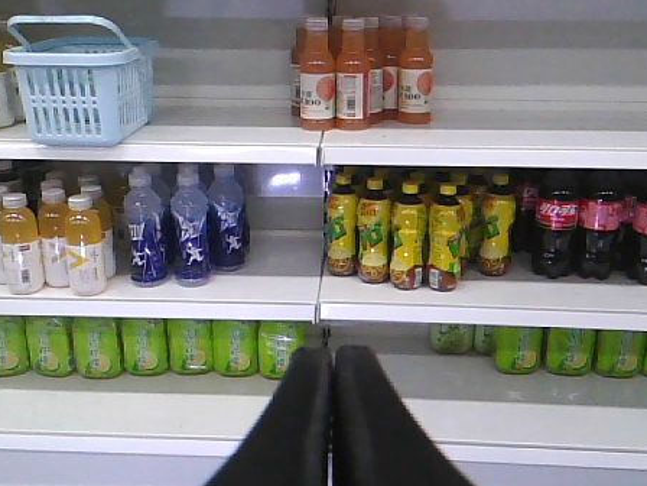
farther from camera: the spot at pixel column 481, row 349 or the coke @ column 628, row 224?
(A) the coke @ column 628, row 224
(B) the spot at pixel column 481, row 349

(B)

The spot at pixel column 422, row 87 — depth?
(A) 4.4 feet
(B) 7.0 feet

(A)

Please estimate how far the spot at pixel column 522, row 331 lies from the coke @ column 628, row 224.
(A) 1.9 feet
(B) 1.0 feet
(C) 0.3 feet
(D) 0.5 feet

(B)

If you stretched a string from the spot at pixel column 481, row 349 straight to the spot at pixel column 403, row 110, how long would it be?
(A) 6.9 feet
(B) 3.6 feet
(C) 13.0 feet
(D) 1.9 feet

(D)

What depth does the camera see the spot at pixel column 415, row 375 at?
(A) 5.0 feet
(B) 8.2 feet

(A)

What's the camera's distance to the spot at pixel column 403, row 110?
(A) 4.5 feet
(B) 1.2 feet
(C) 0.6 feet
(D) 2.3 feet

(A)

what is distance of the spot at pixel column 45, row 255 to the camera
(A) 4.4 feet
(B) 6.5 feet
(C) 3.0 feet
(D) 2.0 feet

(A)

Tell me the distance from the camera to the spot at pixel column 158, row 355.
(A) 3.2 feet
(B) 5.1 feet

(B)

